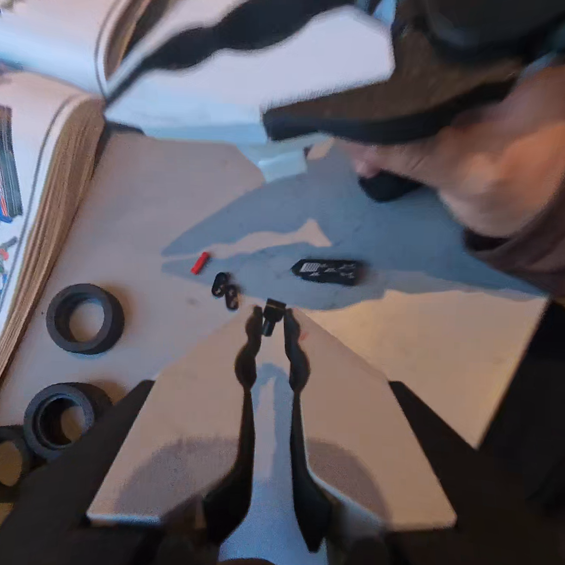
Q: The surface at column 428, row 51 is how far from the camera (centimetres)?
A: About 12.1 cm.
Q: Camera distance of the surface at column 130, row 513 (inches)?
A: About 2.3 in.
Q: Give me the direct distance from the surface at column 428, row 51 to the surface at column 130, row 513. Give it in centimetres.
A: About 13.9 cm.
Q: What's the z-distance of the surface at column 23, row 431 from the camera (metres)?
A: About 0.203 m.
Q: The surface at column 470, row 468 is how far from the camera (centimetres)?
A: About 6.8 cm.
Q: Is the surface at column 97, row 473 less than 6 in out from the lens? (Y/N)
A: Y.
